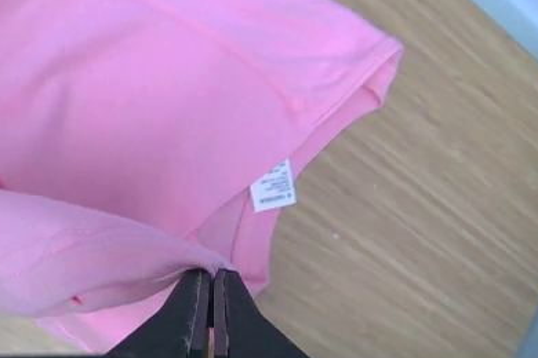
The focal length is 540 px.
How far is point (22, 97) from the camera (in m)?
0.317
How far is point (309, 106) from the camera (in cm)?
36.5
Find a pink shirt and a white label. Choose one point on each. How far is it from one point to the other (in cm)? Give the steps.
Pink shirt: pixel (97, 66), depth ≈ 32.9 cm
White label: pixel (275, 185), depth ≈ 36.0 cm
Difference across the image ≈ 13.2 cm
Depth difference = 36.0 − 32.9 = 3.1 cm
Straight-line distance = √(difference across the image² + depth difference²) = √(13.2² + 3.1²) = 13.6 cm
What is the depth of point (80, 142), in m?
0.327
